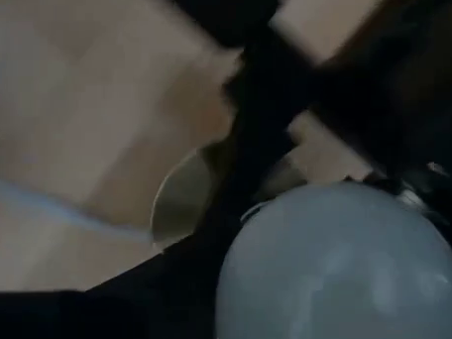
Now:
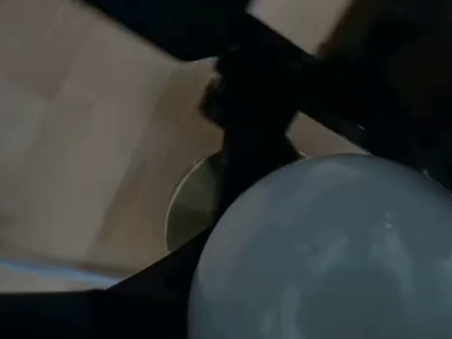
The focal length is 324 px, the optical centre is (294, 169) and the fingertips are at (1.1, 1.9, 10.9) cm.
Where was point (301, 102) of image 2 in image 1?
[310, 103]
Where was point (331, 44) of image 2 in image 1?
[348, 49]
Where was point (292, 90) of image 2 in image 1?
[303, 93]
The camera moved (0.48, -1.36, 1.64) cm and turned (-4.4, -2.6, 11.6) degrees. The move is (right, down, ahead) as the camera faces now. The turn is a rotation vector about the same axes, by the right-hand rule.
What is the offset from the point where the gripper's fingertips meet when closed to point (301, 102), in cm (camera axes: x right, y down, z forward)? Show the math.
Match in image 1: (310, 103)
Lens distortion: small
With the camera's turn undone = (310, 103) rotated by (4.4, 2.6, -11.6) degrees = (309, 73)
Parallax in y = 73 - 102 = -29 px
Pixels from centre = 73 - 169 = -96 px
Depth = (focal length × move down - pixels from centre × move ahead) / parallax = (324 × (-1.36) - (-96) × 1.64) / (-29) = (-440.64 - (-157.44)) / (-29) = -283.2 / (-29) = 9.8 cm
Right of the camera = (x - centre x) × depth / focal length = (301 - 294) × 9.8 / 324 = 0.2 cm
Down from the camera = (y - centre y) × depth / focal length = (102 - 169) × 9.8 / 324 = -2.0 cm
From the fingertips = (right, down, depth) - fingertips = (0.2, -2.0, 9.8) - (1.1, 1.9, 10.9) = (-0.9, -3.9, -1.1) cm
Would the fingertips close on that exact spot? no
